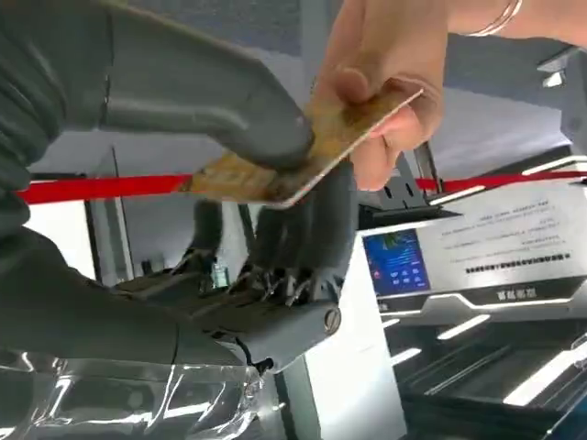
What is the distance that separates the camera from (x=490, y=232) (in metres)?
6.532

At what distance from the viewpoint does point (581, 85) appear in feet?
8.689

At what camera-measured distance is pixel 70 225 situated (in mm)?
2735

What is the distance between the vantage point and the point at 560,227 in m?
5.949

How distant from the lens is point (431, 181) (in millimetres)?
1644

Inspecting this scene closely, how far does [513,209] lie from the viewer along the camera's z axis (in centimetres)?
632.2

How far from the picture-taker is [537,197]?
20.068ft

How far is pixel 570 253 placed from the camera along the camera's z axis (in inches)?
231.65

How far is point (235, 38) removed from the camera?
1786 mm
